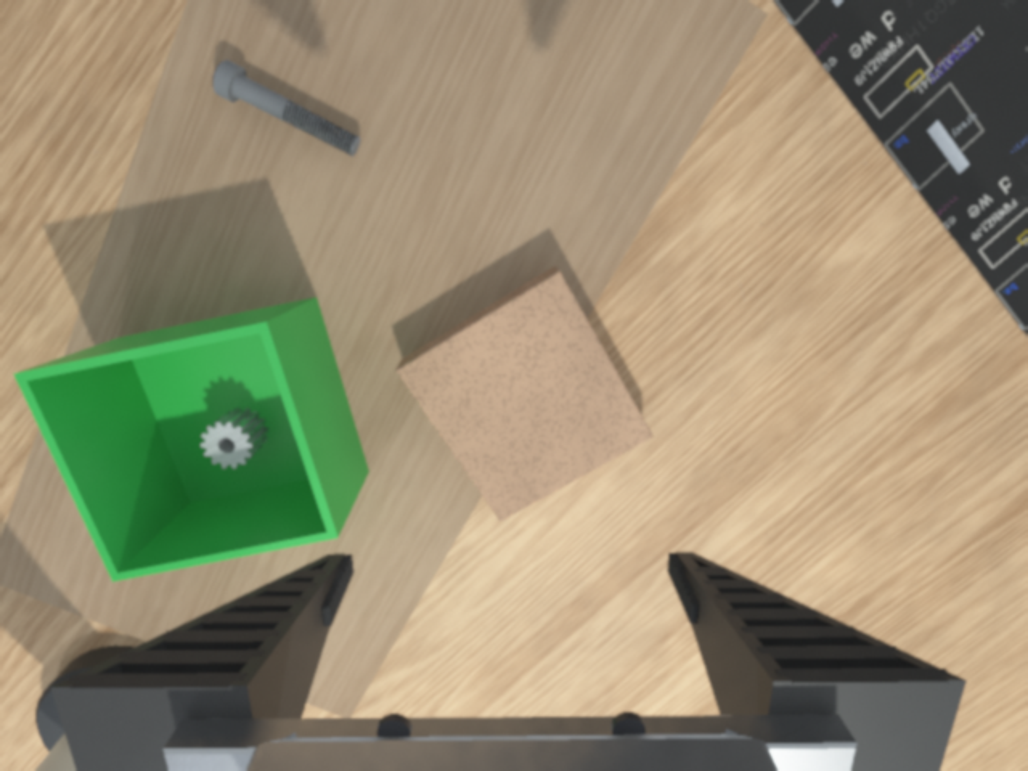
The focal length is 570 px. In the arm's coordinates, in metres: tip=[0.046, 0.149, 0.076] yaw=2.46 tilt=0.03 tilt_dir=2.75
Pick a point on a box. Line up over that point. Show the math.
Box: at (526, 395)
Spot straight below the gripper: (502, 384)
Offset right in the image ≈ 0.011 m
Offset up in the image ≈ -0.006 m
Image right, in the arm's axes = (cos(yaw), sin(yaw)) = (cos(2.46), sin(2.46)) = (-0.777, 0.630)
Image up, in the arm's axes = (-sin(yaw), cos(yaw)) = (-0.630, -0.777)
Move = offset right × image right + offset up × image up = 0.011 × (-0.777, 0.630) + (-0.006) × (-0.630, -0.777) = (-0.005, 0.012) m
Target = tip + move = (0.046, 0.149) + (-0.005, 0.012) = (0.041, 0.161) m
Length of the move = √((-0.005)² + 0.012²) = 0.013 m
Already lined up (within 0.02 m)? 0.013 < 0.02, so yes
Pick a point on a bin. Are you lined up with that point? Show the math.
Bin: at (159, 421)
Spot straight below the gripper: (502, 384)
Offset right in the image ≈ -0.182 m
Offset up in the image ≈ -0.025 m
Image right, in the arm's axes = (cos(yaw), sin(yaw)) = (cos(2.46), sin(2.46)) = (-0.777, 0.630)
Image up, in the arm's axes = (-sin(yaw), cos(yaw)) = (-0.630, -0.777)
Move = offset right × image right + offset up × image up = -0.182 × (-0.777, 0.630) + (-0.025) × (-0.630, -0.777) = (0.157, -0.095) m
Target = tip + move = (0.046, 0.149) + (0.157, -0.095) = (0.203, 0.054) m
Length of the move = √(0.157² + (-0.095)²) = 0.184 m
Lined up (within 0.02 m)? 0.184 ≥ 0.02, so no
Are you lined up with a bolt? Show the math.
Bolt: at (280, 106)
Spot straight below the gripper: (502, 384)
Offset right in the image ≈ -0.097 m
Offset up in the image ≈ 0.126 m
Image right, in the arm's axes = (cos(yaw), sin(yaw)) = (cos(2.46), sin(2.46)) = (-0.777, 0.630)
Image up, in the arm's axes = (-sin(yaw), cos(yaw)) = (-0.630, -0.777)
Move = offset right × image right + offset up × image up = -0.097 × (-0.777, 0.630) + 0.126 × (-0.630, -0.777) = (-0.004, -0.159) m
Target = tip + move = (0.046, 0.149) + (-0.004, -0.159) = (0.042, -0.010) m
Length of the move = √((-0.004)² + (-0.159)²) = 0.159 m
Lined up (within 0.02 m)? 0.159 ≥ 0.02, so no
